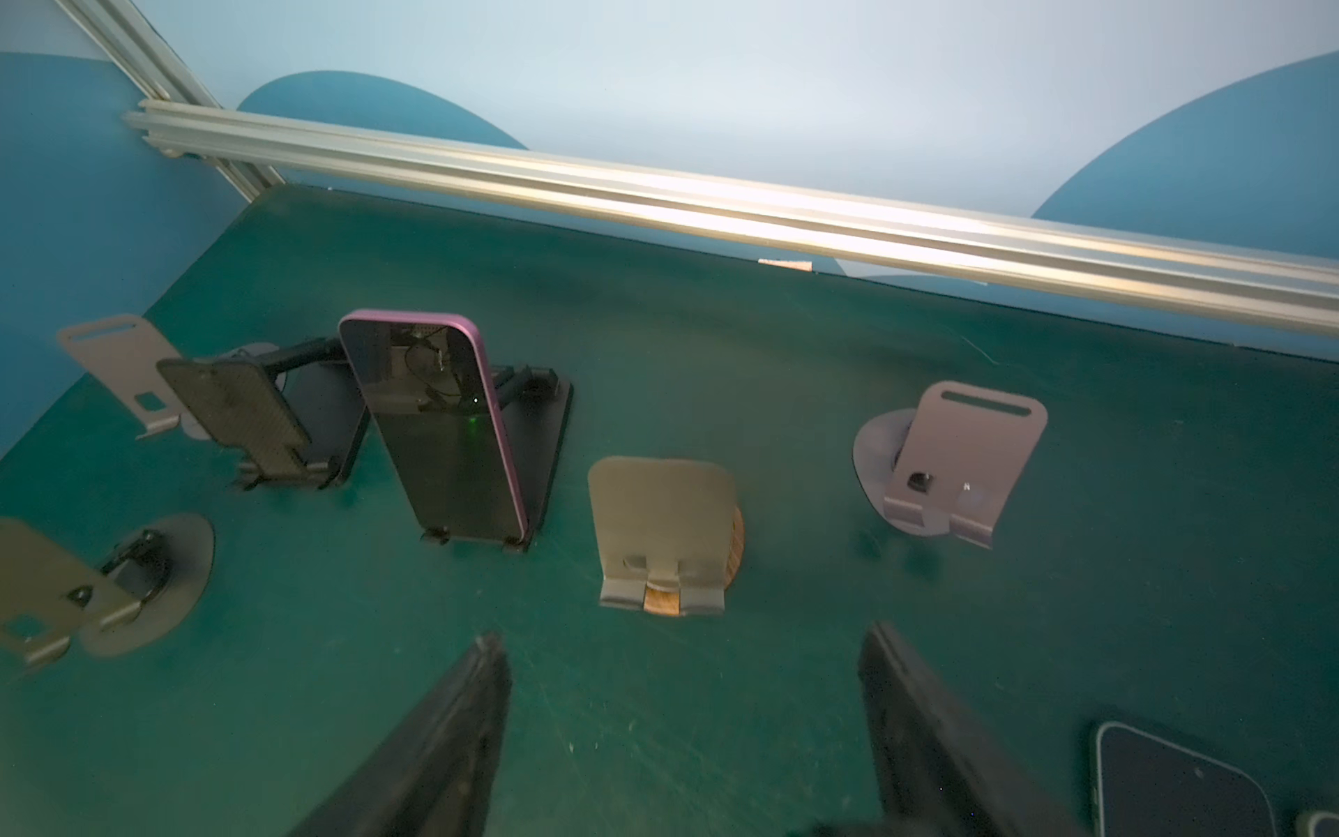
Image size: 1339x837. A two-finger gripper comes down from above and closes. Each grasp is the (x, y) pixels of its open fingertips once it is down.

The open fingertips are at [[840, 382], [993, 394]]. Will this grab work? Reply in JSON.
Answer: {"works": false, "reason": "slips"}

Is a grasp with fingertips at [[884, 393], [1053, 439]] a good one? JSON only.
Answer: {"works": true}

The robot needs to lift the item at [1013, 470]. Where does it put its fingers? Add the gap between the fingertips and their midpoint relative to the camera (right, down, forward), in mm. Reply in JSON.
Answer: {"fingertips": [[884, 428], [1050, 449]], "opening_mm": 85, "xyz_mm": [160, 28, 259]}

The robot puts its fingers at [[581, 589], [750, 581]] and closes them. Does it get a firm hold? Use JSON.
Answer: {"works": false, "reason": "misses"}

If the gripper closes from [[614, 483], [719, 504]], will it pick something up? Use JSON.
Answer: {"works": false, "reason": "too_narrow"}

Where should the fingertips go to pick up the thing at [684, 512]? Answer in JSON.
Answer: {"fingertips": [[576, 507], [753, 511]]}

